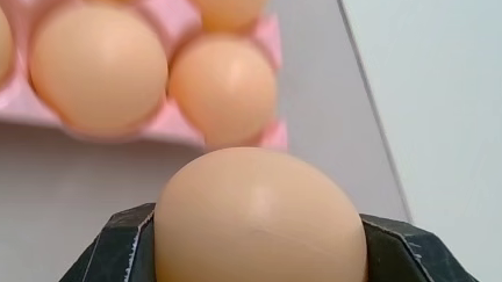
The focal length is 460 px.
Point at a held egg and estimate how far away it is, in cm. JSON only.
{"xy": [260, 248], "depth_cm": 8.0}
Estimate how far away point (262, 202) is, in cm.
8.3
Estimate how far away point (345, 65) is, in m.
0.255
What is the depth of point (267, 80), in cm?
16.7
